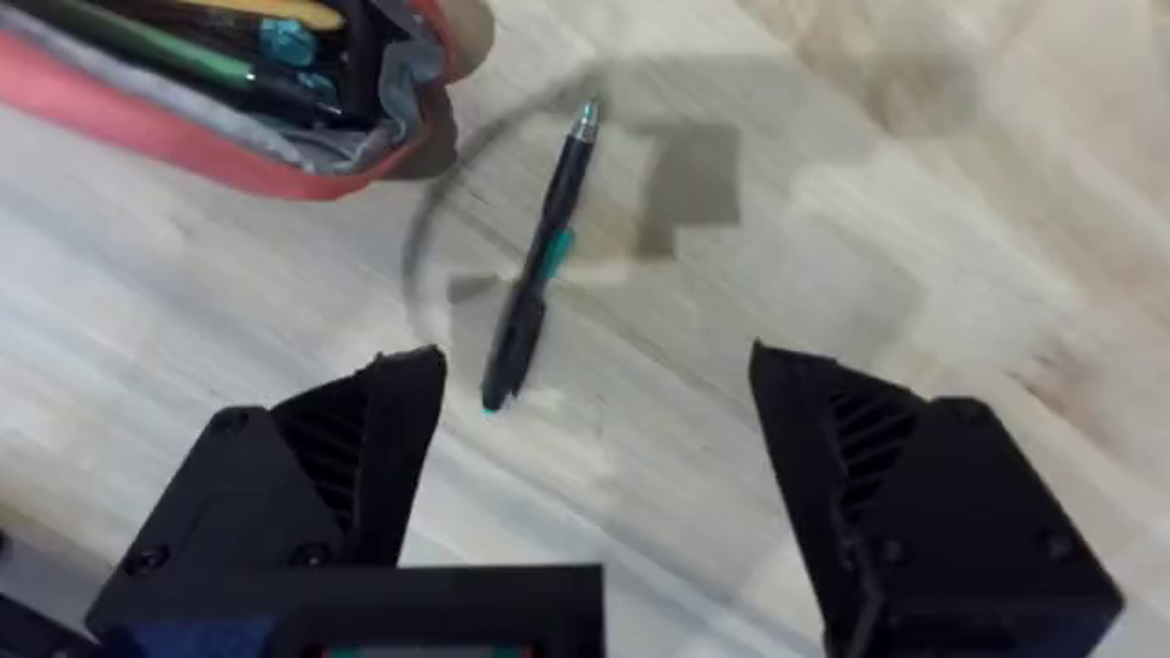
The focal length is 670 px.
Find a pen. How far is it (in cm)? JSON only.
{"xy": [518, 331], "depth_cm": 29.6}
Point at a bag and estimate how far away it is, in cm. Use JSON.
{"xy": [66, 81], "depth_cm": 19.1}
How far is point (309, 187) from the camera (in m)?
0.203
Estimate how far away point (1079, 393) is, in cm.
30.9
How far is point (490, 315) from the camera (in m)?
0.301
